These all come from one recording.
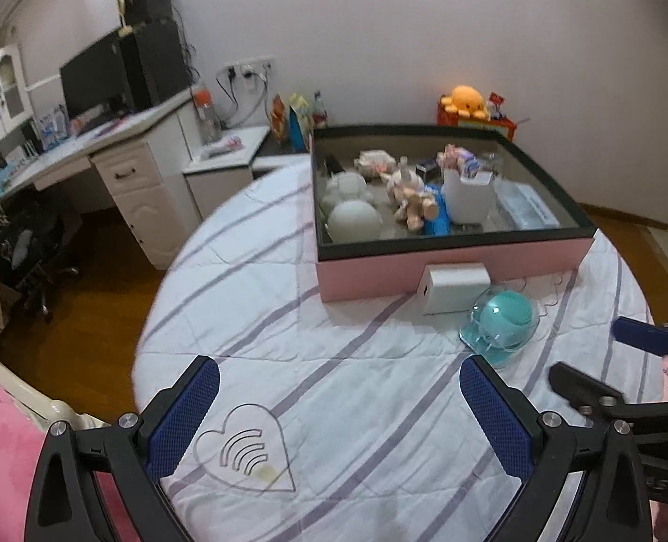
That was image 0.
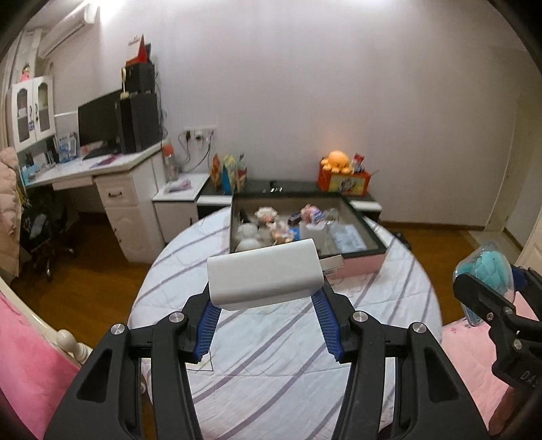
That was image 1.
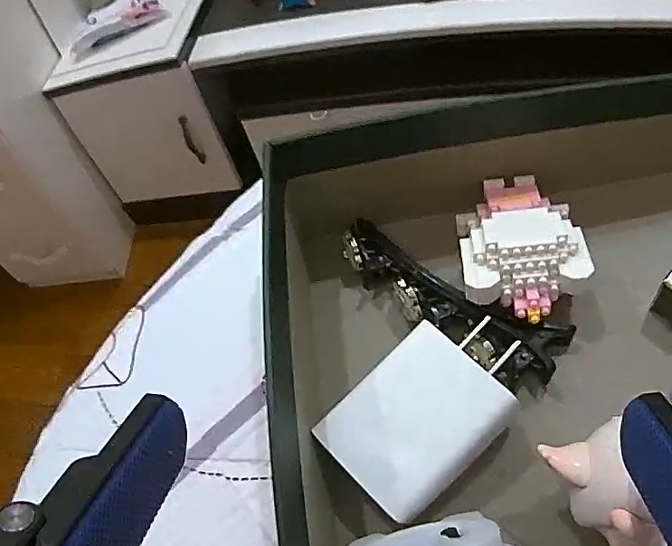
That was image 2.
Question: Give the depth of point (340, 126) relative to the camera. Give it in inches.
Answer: About 7.1 inches from the camera.

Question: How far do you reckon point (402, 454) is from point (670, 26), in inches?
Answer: It's about 34.9 inches.

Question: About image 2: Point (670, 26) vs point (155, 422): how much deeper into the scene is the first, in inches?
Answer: Something like 24.2 inches.

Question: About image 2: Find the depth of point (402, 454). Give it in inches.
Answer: Approximately 5.8 inches.

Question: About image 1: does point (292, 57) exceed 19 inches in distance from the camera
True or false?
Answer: true

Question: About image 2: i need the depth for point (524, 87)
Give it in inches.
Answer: I'd estimate 33.6 inches.

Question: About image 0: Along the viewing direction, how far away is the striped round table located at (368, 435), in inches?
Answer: It's 6.2 inches away.

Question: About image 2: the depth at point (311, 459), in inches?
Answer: Its depth is about 6.0 inches.

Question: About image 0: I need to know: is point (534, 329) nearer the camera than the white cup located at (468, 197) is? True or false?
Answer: true

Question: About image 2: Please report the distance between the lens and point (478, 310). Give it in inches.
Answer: I'd say 6.9 inches.

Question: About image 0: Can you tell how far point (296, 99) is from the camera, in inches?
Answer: It's 39.8 inches away.

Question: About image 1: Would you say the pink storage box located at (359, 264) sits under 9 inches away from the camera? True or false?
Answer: false

